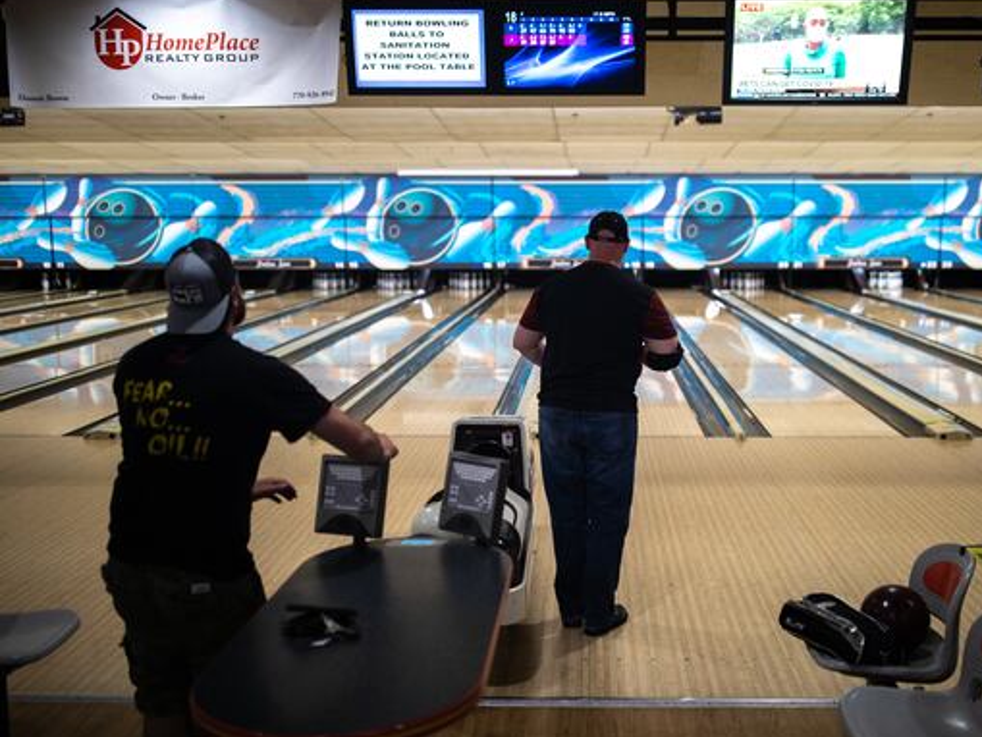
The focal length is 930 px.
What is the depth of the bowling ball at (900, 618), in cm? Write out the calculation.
Edge pixels: (873, 588), (924, 642)
Actual size ≈ 17.4 cm
Size in the image = √((924 − 873)² + (642 − 588)²) = 74 px
Depth = focal length × actual size / size in the image = 930 × 17.4 / 74 = 218.7 cm
